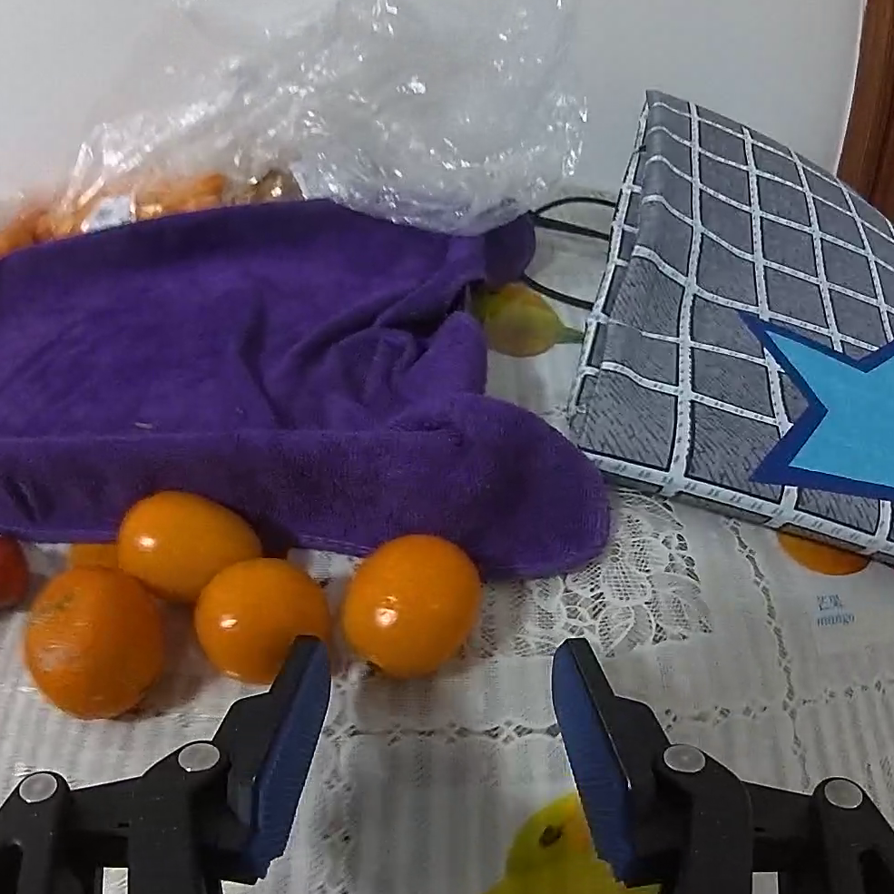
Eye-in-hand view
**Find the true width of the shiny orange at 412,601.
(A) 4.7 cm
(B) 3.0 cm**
B

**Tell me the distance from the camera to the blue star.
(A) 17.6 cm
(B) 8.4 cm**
A

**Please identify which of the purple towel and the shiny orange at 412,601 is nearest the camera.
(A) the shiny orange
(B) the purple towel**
A

